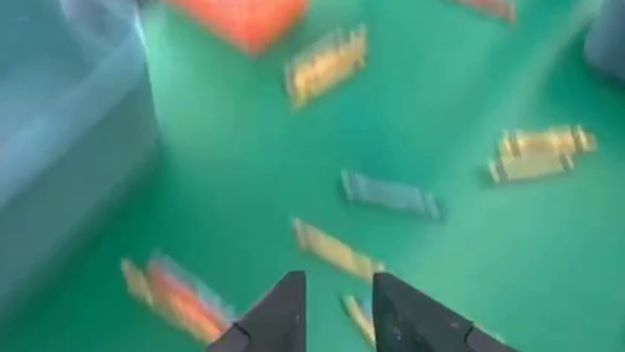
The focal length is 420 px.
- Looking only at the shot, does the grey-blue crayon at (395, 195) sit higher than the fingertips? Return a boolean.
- True
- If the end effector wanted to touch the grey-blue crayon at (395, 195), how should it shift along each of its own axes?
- 67mm right / 48mm down / 242mm forward
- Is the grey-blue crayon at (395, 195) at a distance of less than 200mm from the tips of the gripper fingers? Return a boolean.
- False
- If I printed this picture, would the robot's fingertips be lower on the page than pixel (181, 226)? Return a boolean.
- True
